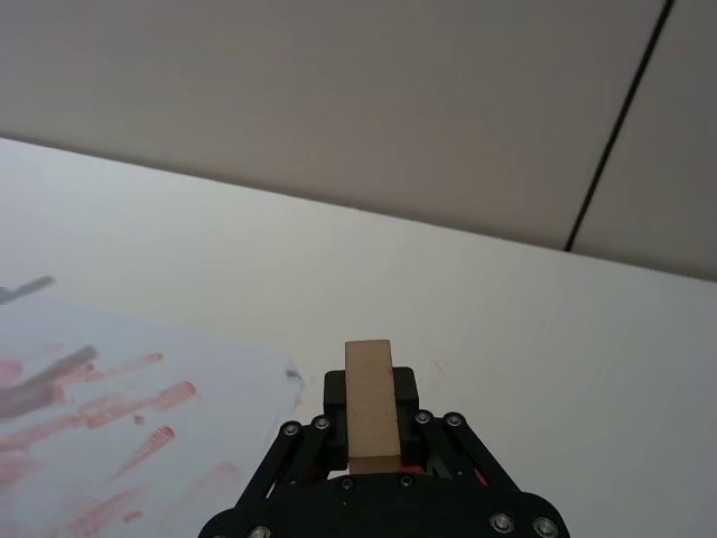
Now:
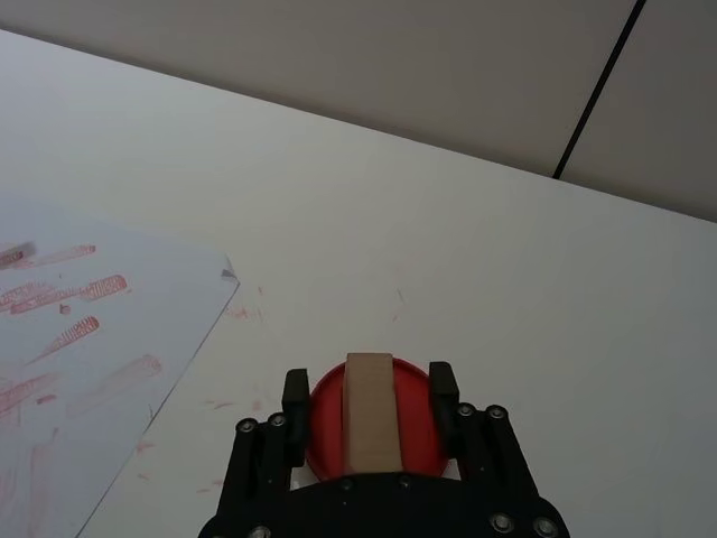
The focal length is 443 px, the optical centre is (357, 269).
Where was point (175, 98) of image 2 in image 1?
[213, 202]
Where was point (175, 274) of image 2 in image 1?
[239, 375]
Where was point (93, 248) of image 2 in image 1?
[160, 356]
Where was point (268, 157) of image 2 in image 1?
[308, 253]
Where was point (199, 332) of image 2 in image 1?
[271, 432]
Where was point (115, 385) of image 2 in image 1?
[199, 494]
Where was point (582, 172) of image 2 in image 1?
[592, 241]
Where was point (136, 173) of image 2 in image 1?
[187, 278]
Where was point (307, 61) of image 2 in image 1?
[333, 161]
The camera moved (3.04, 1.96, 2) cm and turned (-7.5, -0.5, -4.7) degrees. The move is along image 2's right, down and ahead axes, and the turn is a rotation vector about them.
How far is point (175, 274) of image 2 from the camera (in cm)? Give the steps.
In image 1: (239, 375)
Lens distortion: small
Without the rotation = (239, 375) rotated by (7.5, 0.5, 4.7) degrees = (240, 306)
Parallax in x = 240 - 175 = 65 px
Pixels from centre = 240 - 357 = -117 px
Depth = (focal length * move right - pixels from centre * move ahead) / parallax = (443 * 3.04 - (-117) * 2) / 65 = (1346.72 - (-234)) / 65 = 1580.72 / 65 = 24.3 cm
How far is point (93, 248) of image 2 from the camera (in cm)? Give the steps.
In image 1: (160, 356)
Lens distortion: small
Without the rotation = (160, 356) rotated by (7.5, 0.5, 4.7) degrees = (163, 281)
Parallax in x = 163 - 93 = 70 px
Pixels from centre = 163 - 357 = -194 px
Depth = (focal length * move right - pixels from centre * move ahead) / parallax = (443 * 3.04 - (-194) * 2) / 70 = (1346.72 - (-388)) / 70 = 1734.72 / 70 = 24.8 cm
